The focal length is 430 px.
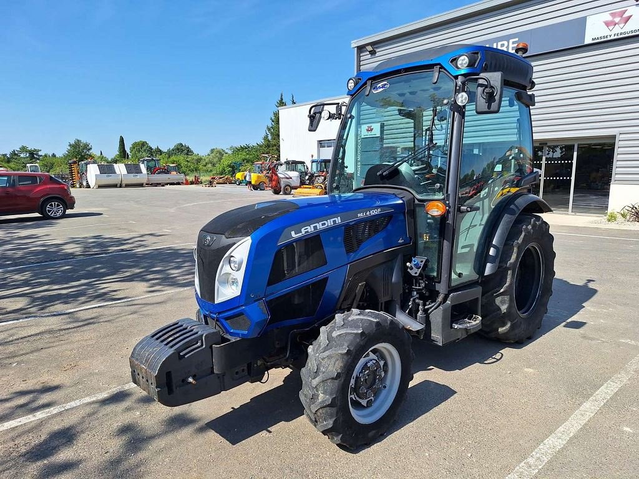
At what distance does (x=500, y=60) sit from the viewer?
3664 mm

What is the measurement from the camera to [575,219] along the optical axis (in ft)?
43.9

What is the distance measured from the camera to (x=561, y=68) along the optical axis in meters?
13.2

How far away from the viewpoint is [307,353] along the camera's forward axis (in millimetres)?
2816

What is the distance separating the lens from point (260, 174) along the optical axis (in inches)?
1213

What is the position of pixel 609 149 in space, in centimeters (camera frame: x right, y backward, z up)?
(881, -1301, 271)

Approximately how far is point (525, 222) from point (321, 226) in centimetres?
248

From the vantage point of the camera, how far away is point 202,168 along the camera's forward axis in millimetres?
61719

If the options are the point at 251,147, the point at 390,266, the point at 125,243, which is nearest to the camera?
the point at 390,266

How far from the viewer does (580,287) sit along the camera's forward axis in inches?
247

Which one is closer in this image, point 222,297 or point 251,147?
point 222,297

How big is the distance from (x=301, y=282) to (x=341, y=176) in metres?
1.63

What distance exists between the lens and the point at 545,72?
13.6 metres

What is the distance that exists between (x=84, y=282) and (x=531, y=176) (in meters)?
6.42

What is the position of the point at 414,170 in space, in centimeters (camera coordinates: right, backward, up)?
(80, -362, 58)

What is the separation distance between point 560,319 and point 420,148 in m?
2.98

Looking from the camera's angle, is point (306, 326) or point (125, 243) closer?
point (306, 326)

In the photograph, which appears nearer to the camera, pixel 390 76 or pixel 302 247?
pixel 302 247

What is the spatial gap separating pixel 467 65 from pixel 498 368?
2580mm

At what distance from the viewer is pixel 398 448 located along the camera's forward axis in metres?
2.76

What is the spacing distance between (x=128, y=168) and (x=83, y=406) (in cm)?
3677

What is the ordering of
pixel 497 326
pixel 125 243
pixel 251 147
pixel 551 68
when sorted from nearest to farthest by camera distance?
pixel 497 326 < pixel 125 243 < pixel 551 68 < pixel 251 147

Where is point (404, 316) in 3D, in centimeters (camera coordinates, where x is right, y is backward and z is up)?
(67, -340, -61)
